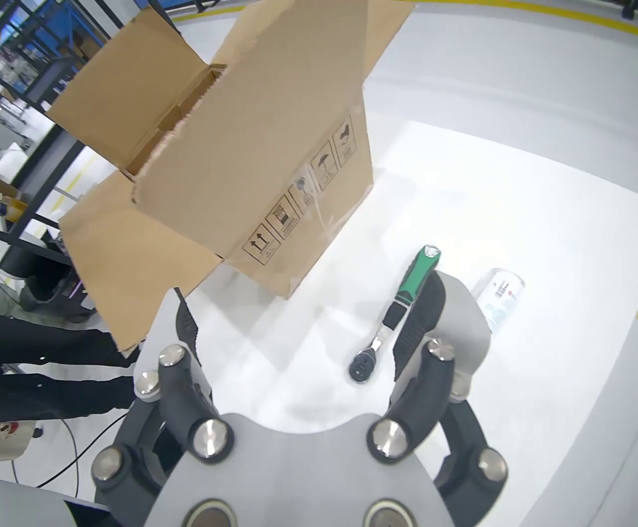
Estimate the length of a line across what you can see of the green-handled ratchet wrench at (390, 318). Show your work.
Actual size ≈ 19.7 cm
Endpoints: (354, 380), (434, 246)
Apparent size = sqrt((434 - 354)^2 + (380 - 246)^2) = 156 px
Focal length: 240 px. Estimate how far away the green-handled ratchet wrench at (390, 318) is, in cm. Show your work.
Distance = focal length * actual size / apparent size = 240 * 19.7 / 156 = 30.3 cm
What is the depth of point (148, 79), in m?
0.368
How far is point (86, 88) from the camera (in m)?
0.332
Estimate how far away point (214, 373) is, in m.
0.370
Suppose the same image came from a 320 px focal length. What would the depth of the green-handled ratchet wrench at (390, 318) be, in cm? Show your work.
Distance = focal length * actual size / apparent size = 320 * 19.7 / 156 = 40.4 cm
